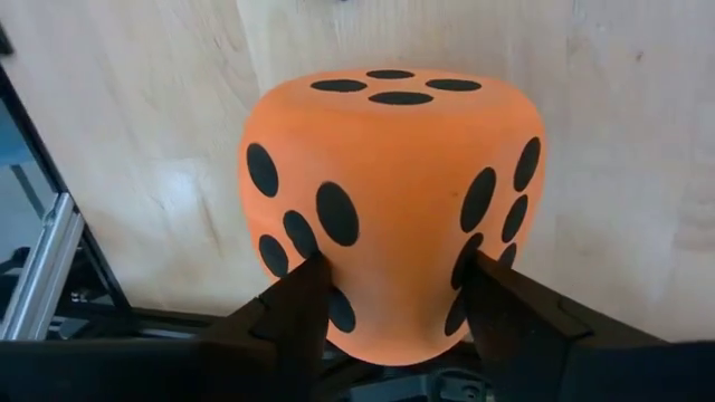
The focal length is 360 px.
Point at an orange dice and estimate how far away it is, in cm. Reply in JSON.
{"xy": [391, 155], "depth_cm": 8.2}
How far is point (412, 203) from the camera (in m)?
0.083
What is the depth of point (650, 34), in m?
0.129
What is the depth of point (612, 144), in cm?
14.8
